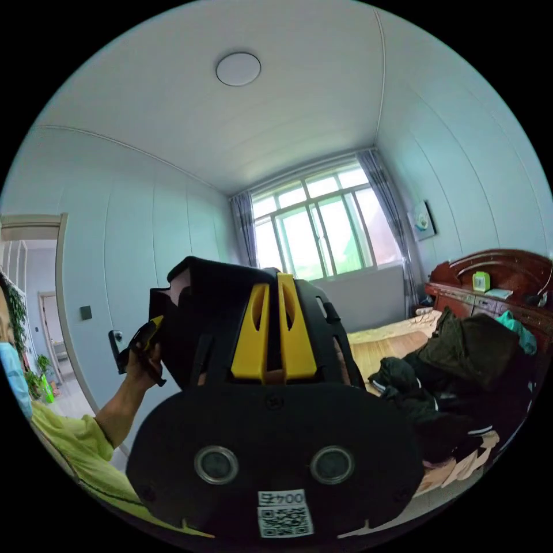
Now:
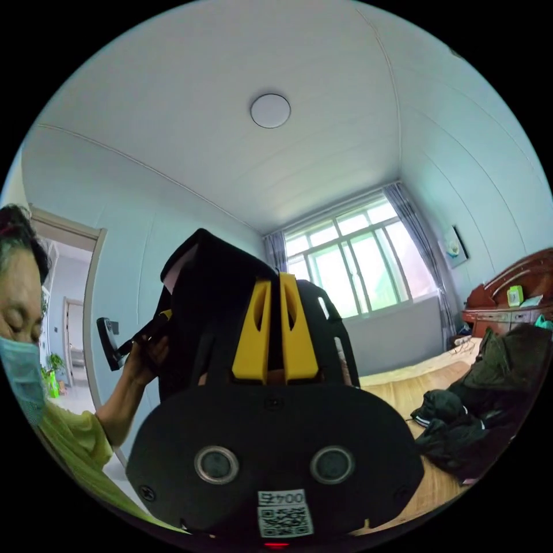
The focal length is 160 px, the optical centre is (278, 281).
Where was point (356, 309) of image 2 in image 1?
[321, 271]
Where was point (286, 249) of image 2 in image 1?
[252, 210]
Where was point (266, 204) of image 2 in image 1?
[231, 164]
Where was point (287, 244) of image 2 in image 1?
[254, 205]
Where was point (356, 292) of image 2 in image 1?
[322, 256]
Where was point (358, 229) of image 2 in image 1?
[327, 192]
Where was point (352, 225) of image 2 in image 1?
[322, 188]
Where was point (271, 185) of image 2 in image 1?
[237, 144]
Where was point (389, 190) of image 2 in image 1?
[363, 156]
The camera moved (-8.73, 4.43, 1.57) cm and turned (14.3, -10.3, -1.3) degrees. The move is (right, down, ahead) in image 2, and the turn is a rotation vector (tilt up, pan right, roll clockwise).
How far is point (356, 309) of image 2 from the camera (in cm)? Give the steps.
Match in image 1: (321, 271)
Lens distortion: too large to triangulate
Depth ≈ 248.9 cm
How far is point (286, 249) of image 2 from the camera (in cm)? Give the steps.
Match in image 1: (252, 210)
Lens distortion: small
Corrected for the turn = (252, 210) rotated by (-14.3, 10.3, 1.3) degrees = (283, 254)
Parallax in y = 254 − 249 = 5 px, too small to triangulate
Depth ≈ 340.3 cm
